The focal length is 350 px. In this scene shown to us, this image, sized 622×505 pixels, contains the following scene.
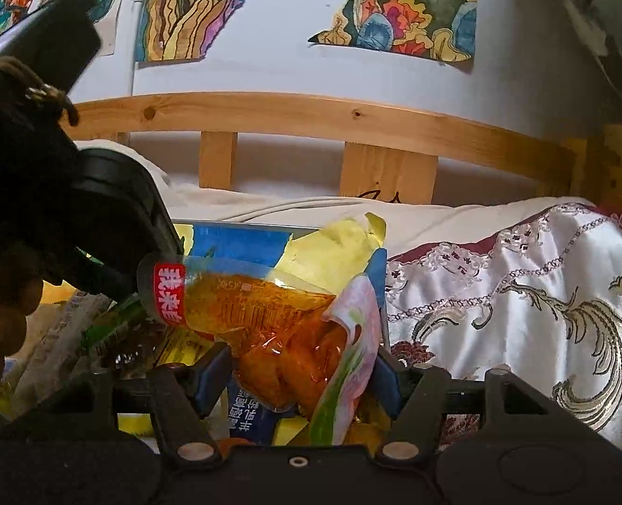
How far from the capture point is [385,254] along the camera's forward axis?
0.264 meters

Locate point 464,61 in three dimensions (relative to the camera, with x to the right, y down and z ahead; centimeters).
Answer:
(22.1, -27.7, 41.4)

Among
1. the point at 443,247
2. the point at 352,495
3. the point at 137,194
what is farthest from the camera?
the point at 443,247

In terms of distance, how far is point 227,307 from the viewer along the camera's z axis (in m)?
0.134

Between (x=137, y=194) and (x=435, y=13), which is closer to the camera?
(x=137, y=194)

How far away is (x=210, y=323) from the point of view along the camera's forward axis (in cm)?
13.4

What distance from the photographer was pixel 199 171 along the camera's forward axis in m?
0.457

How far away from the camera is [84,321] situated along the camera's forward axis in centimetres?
18.7

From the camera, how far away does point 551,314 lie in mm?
199

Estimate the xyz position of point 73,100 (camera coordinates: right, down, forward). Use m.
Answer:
(-0.438, -0.291, 0.497)

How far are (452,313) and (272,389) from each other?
0.553ft

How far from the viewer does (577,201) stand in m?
0.283

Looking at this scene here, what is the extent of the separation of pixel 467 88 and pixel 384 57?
0.419ft

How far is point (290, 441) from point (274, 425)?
23mm

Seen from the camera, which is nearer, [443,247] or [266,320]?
[266,320]

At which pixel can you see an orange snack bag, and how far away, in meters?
(267,318), 0.133 meters

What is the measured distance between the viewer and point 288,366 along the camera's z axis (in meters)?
0.122

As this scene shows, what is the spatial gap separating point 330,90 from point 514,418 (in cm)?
47.7
